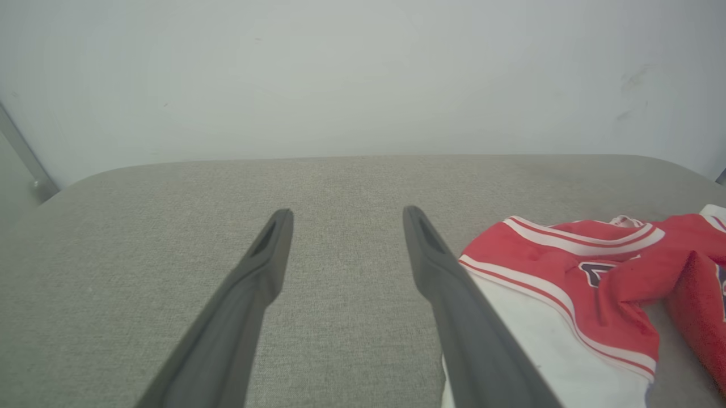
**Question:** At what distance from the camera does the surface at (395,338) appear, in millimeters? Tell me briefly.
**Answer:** In camera coordinates, the surface at (395,338) has a depth of 209 millimeters.

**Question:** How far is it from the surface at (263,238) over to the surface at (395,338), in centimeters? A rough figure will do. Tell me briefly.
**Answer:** The estimated distance from the surface at (395,338) to the surface at (263,238) is 16 centimeters.

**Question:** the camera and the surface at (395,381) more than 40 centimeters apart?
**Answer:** Nope

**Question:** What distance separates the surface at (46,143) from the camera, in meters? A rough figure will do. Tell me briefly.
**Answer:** Looking through the camera, the surface at (46,143) is about 0.57 meters away.

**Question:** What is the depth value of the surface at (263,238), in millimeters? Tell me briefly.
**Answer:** The surface at (263,238) appears at a camera distance of 87 millimeters.

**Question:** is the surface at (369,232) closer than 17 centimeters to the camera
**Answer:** Nope

